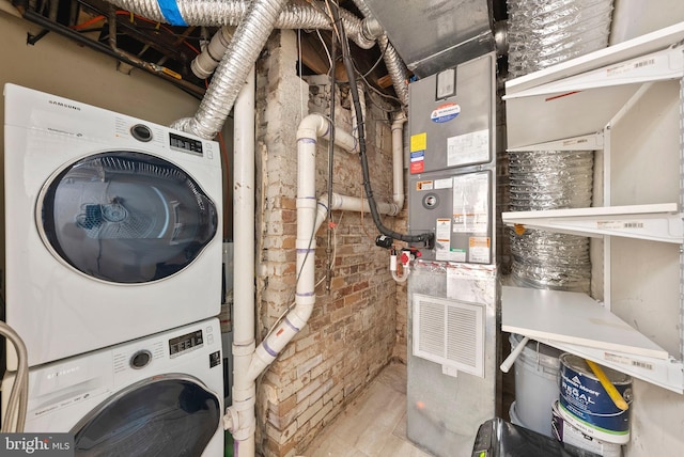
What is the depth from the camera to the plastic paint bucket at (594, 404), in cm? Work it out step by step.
Opposite edges: (564, 354), (626, 442)
Actual span across the line of sight ≈ 38.8 cm
Span in the image = √((626 − 564)² + (442 − 354)²) = 108 px
Focal length ≈ 240 px
Depth = focal length × actual span ÷ span in the image = 240 × 38.8 ÷ 108 = 86.2 cm
